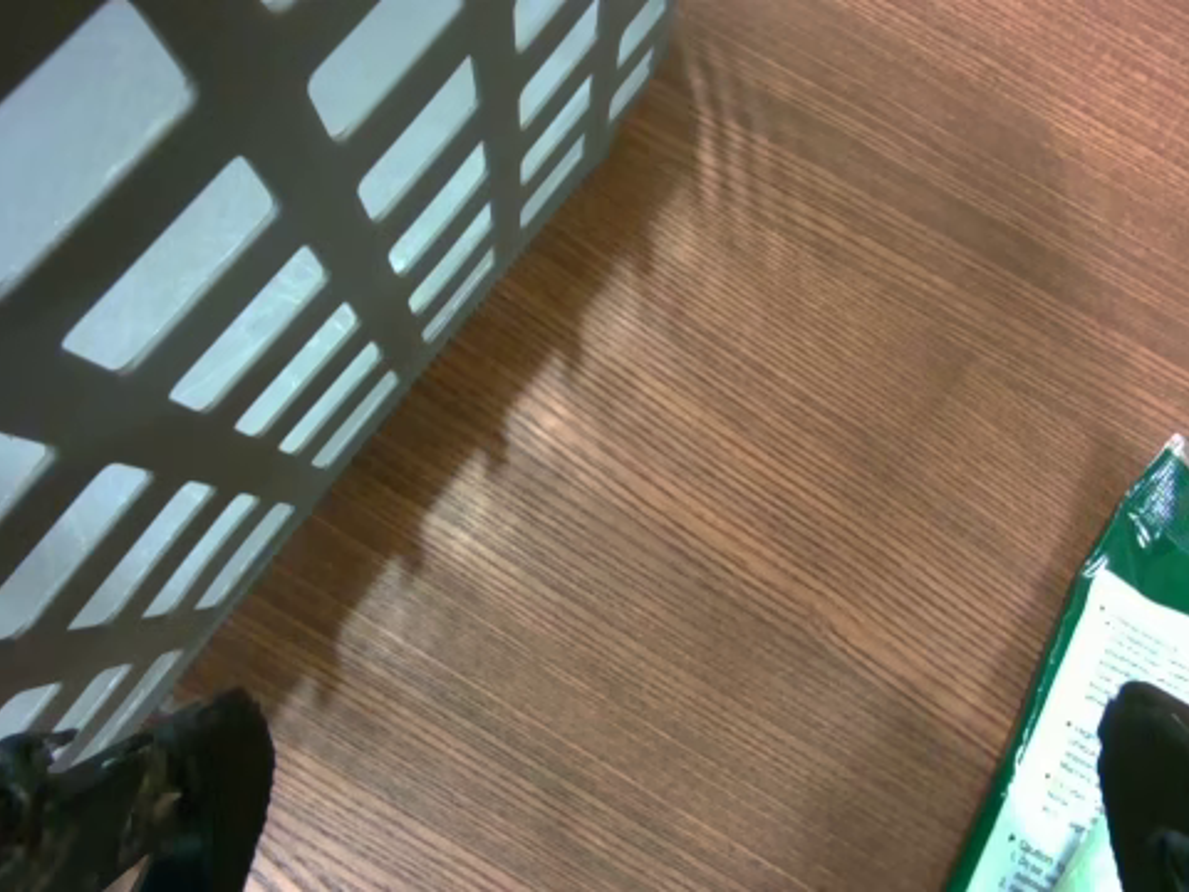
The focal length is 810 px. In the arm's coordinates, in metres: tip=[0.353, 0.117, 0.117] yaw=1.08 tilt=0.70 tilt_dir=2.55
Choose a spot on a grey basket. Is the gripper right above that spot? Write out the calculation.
Grey basket: at (201, 112)
Spot straight below the gripper: (646, 683)
Offset right in the picture ~ -0.048 m
Offset up in the picture ~ 0.058 m
Picture right, in the arm's axes = (cos(yaw), sin(yaw)) = (cos(1.08), sin(1.08)) = (0.471, 0.882)
Picture up, in the arm's axes = (-sin(yaw), cos(yaw)) = (-0.882, 0.471)
Move = offset right * picture right + offset up * picture up = -0.048 * (0.471, 0.882) + 0.058 * (-0.882, 0.471) = (-0.074, -0.015) m
Goal = tip + move = (0.353, 0.117) + (-0.074, -0.015) = (0.279, 0.102) m
Distance to move = sqrt((-0.074)**2 + (-0.015)**2) = 0.076 m
Lined up (within 0.02 m)? 0.076 >= 0.02, so no
